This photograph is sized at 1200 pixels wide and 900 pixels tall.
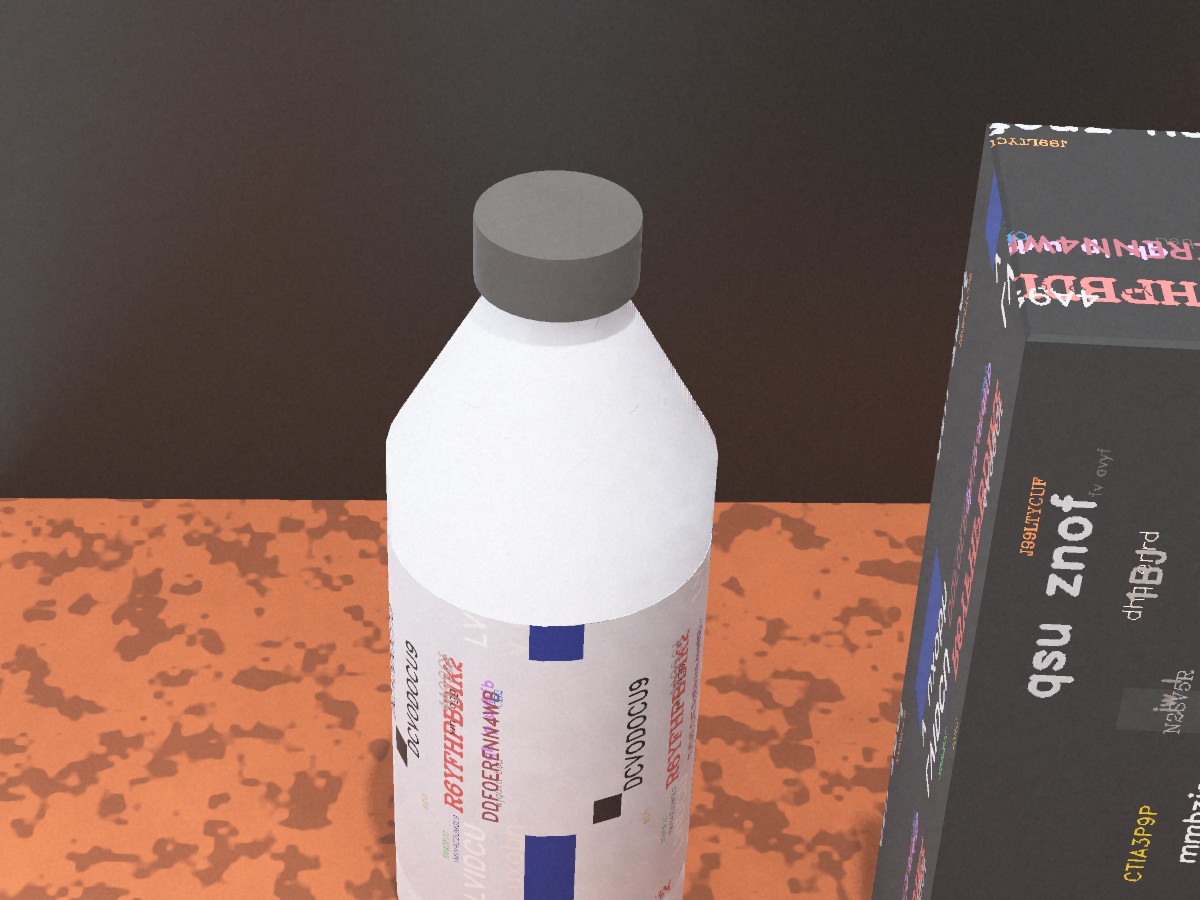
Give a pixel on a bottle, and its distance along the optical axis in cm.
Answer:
(548,571), 43.8 cm

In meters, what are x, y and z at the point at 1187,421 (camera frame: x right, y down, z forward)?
(0.085, -0.004, 0.349)

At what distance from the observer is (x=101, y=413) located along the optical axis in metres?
0.62

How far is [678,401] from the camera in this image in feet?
1.47

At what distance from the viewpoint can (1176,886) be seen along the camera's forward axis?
1.337ft

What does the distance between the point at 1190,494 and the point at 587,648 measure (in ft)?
0.43

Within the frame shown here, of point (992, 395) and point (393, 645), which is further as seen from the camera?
point (393, 645)

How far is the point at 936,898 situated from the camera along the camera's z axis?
41.1cm

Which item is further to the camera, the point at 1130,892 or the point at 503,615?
the point at 503,615

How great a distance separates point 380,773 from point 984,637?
21.7cm

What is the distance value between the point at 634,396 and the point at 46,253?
0.21 metres

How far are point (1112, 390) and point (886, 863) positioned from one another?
160 mm

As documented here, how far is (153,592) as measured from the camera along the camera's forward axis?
604mm

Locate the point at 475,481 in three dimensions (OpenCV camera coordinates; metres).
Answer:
(-0.022, 0.006, 0.436)

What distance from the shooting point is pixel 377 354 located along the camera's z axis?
1.995ft

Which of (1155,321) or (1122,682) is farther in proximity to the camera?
(1122,682)

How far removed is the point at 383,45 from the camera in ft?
1.82

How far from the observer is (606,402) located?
1.422 feet
